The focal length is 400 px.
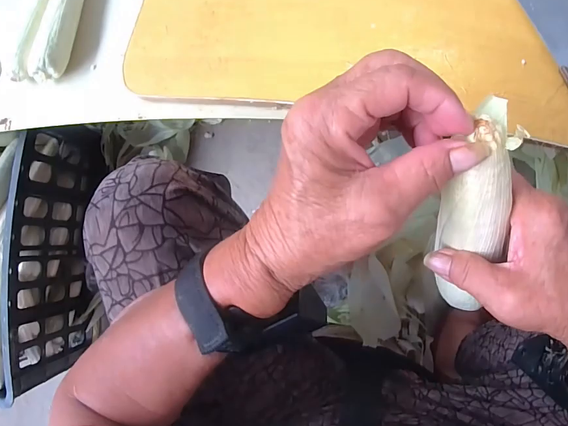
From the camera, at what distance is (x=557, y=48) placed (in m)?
0.31

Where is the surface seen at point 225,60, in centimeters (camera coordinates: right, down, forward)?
(-5.6, -13.5, 33.8)

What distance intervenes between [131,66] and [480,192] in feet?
1.07

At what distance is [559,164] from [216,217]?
578 millimetres

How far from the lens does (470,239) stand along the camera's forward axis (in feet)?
0.68

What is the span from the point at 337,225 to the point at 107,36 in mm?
360

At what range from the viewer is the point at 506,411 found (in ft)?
0.95

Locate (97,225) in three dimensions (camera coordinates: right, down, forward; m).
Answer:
(-0.124, 0.006, 0.243)

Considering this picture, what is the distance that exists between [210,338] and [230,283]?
3.0cm

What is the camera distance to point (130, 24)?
1.222 ft

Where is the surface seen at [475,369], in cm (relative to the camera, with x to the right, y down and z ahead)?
(24.2, 20.4, 44.6)

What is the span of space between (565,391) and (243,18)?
0.41 metres

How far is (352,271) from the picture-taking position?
58.6 centimetres

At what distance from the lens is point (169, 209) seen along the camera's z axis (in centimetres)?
24.8

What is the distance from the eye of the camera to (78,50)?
372mm

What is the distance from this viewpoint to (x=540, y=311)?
0.18 metres

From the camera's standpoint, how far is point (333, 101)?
154 millimetres
